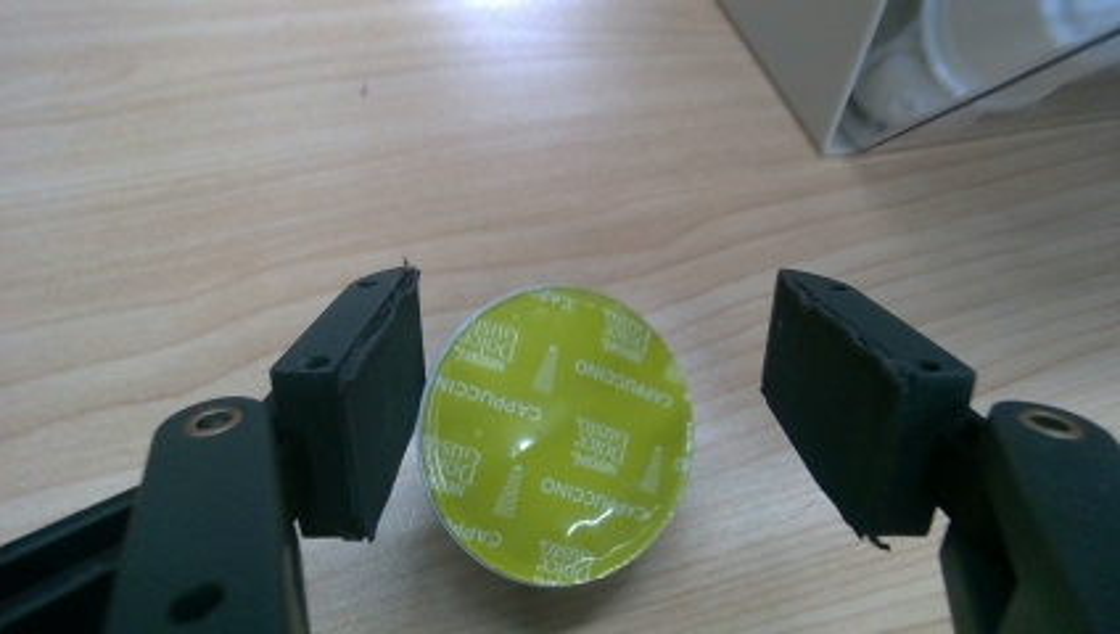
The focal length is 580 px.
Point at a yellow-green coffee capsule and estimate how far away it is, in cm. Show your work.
Pixel: (556, 437)
Endpoints: (558, 289), (558, 585)
Size in pixels = 585 - 289 = 296 px
Real size ~ 5.2 cm
Distance = focal length * real size / size in pixels = 580 * 5.2 / 296 = 10.2 cm
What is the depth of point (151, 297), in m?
0.150
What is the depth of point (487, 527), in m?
0.096
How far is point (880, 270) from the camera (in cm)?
17.3
